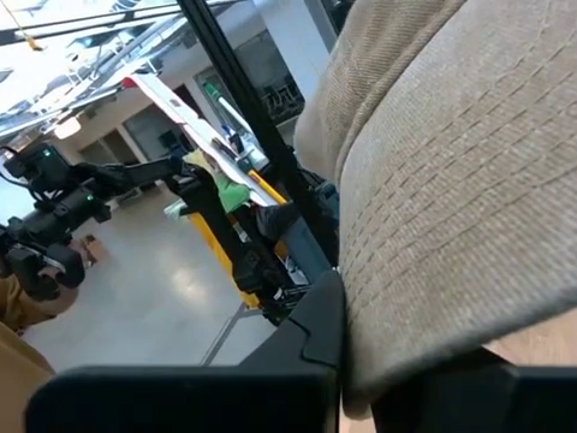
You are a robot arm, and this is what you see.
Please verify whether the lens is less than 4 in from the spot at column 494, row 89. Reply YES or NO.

YES.

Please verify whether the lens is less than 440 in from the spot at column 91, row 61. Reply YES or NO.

YES.

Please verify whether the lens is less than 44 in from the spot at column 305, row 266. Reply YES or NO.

NO.

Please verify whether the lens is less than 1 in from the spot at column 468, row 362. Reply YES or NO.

NO.

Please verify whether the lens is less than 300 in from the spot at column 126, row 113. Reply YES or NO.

YES.

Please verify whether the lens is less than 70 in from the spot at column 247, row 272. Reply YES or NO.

YES.

